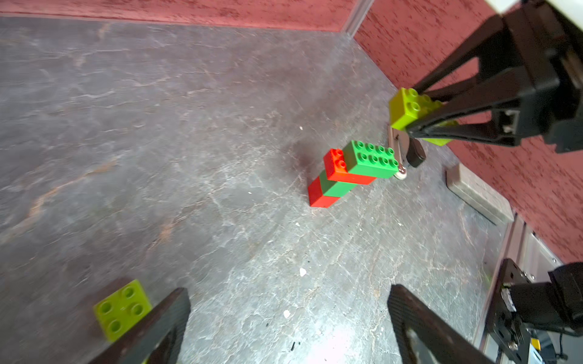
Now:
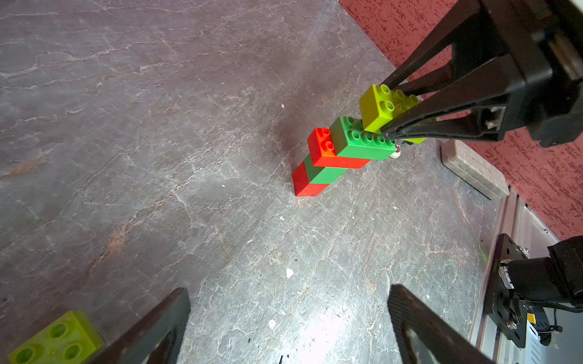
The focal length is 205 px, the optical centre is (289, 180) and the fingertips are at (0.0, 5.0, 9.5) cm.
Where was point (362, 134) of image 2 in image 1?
[369, 155]
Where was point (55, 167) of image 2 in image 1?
[124, 168]
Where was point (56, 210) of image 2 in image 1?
[124, 202]
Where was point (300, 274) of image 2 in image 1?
[312, 274]
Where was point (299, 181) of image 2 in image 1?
[313, 193]
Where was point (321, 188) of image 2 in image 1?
[332, 201]
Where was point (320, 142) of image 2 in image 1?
[334, 160]
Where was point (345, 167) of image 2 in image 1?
[354, 183]
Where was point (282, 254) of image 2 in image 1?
[297, 255]
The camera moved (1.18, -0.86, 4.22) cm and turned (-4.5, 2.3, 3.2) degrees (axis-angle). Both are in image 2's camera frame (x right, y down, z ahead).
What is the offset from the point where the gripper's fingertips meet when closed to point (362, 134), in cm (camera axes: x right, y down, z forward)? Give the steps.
Match in image 1: (369, 155)
Lens distortion: small
Without the rotation = (369, 155) rotated by (4.5, -2.3, -3.2) degrees = (359, 135)
Shift in x = 359 - 362 = -3 px, too small to triangulate
Estimated depth ≈ 19.5 cm
Right of the camera ≈ 7.0 cm
Down from the camera ≈ -4.1 cm
Offset = (right, down, depth) - fingertips = (7.0, -4.1, 19.5) - (0.0, 5.0, 9.5) = (7.0, -9.1, 10.0) cm
Is that point where the fingertips would close? no
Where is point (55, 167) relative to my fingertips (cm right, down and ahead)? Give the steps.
Match in image 1: (124, 168)
Lens distortion: small
Without the rotation = (124, 168) rotated by (4.5, -2.3, -3.2) degrees = (108, 161)
Shift in x = 108 - 55 = 53 px
Pixels from centre = 108 - 289 = -181 px
Depth = (focal length * move right - pixels from centre * move ahead) / shift = (205 * 1.18 - (-181) * 4.22) / 53 = (241.9 - (-763.82)) / 53 = 1005.72 / 53 = 19.0 cm
Right of the camera ≈ -21.9 cm
Down from the camera ≈ -1.2 cm
Offset = (right, down, depth) - fingertips = (-21.9, -1.2, 19.0) - (0.0, 5.0, 9.5) = (-21.9, -6.2, 9.5) cm
Is that point where the fingertips would close? no
